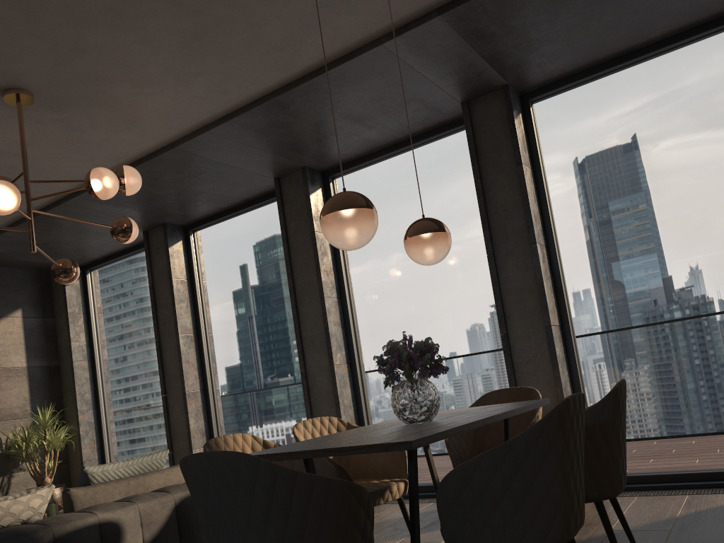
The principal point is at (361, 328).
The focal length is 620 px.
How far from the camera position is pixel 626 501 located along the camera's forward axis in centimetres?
399

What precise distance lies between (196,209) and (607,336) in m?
4.12

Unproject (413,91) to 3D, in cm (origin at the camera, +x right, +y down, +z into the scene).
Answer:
(37, -170, 448)

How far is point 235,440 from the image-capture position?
2.93 meters

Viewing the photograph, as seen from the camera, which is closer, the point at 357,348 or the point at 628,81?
the point at 628,81

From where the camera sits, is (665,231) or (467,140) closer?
(665,231)

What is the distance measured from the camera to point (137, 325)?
734 cm

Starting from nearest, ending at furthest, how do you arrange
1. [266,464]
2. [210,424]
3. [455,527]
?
[266,464]
[455,527]
[210,424]

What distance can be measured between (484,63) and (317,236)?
2051mm

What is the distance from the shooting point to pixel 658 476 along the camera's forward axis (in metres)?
4.25

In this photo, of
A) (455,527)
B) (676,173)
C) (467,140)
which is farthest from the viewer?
(467,140)

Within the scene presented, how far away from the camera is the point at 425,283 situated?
5.27m

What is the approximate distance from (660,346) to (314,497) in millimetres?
3344

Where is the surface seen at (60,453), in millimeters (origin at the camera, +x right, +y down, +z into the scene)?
(-3645, 1509, 7547)

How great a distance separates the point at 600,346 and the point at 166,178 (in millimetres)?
3817

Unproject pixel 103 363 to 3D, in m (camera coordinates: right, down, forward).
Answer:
(-3.18, 0.43, 7.68)

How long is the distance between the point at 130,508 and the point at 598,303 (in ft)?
11.1

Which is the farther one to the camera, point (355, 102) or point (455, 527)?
point (355, 102)

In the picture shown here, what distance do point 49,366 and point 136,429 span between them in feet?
4.57

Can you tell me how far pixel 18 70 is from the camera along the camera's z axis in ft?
11.8

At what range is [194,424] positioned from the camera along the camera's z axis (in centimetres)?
647

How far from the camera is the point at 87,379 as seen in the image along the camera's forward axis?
764cm

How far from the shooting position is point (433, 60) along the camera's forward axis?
4091mm
